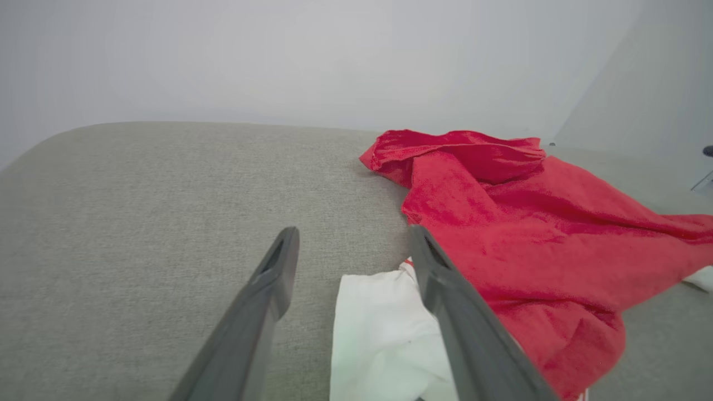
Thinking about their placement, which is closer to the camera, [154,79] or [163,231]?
[163,231]

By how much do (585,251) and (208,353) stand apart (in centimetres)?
28.2

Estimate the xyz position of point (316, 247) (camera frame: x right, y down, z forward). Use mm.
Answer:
(-32, 45, 231)

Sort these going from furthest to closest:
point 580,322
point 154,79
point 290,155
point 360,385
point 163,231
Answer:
point 154,79 > point 290,155 > point 163,231 > point 580,322 > point 360,385

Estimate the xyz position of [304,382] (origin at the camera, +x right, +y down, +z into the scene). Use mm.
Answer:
(-30, 115, 164)

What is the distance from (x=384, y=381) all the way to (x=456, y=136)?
0.227 m

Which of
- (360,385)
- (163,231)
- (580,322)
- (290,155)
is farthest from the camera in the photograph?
(290,155)

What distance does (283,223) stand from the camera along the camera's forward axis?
245mm

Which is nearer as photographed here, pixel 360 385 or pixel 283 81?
pixel 360 385

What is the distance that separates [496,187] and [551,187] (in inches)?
1.94

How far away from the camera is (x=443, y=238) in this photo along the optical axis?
8.98 inches

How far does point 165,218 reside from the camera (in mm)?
236

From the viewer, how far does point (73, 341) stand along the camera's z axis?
0.528 feet

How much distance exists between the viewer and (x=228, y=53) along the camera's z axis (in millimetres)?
440

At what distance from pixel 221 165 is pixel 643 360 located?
0.420 meters

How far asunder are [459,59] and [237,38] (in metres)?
0.406

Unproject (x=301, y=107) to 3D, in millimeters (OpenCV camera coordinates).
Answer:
(-101, -166, 526)

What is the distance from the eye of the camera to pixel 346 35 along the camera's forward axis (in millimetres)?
458

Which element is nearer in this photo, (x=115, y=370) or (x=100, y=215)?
(x=115, y=370)

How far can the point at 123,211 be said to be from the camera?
0.237 meters

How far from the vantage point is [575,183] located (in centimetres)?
26.8

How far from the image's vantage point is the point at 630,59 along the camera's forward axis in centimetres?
60.1

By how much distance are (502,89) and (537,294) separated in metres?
0.542
